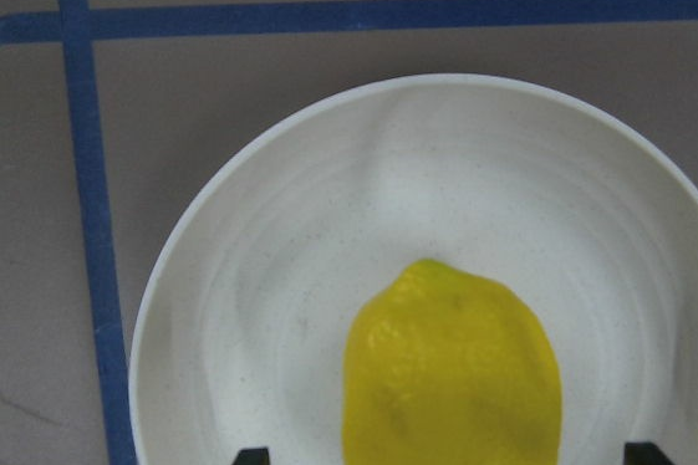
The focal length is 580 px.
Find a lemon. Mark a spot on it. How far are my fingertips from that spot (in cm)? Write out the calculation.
Where the fingertips would meet: at (443, 458), depth ≈ 16.0 cm
Lemon: at (452, 386), depth ≈ 14.3 cm
Forward = object depth - fingertip depth = 14.3 - 16.0 = -1.7 cm
Right of the fingertips ≈ 0.1 cm
Down from the fingertips ≈ -2.4 cm
Straight-line distance = √(forward² + right² + down²) = √((-1.7)² + 0.1² + (-2.4)²) = 2.9 cm
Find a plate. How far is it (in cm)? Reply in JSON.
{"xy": [499, 178], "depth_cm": 19.4}
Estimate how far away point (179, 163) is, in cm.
19.6
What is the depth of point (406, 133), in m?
0.186
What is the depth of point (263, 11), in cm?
19.0
